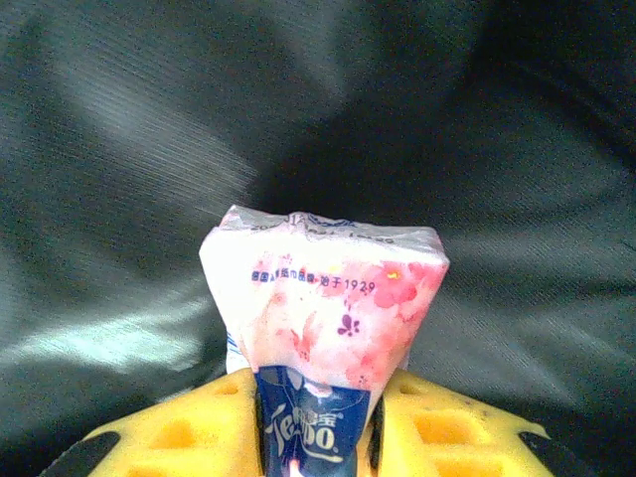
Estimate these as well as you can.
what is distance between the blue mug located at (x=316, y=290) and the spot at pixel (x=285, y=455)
I don't see the blue mug anywhere in the frame.

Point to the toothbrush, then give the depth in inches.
This photo doesn't show any toothbrush.

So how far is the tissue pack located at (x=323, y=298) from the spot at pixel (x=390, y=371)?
0.8 inches.

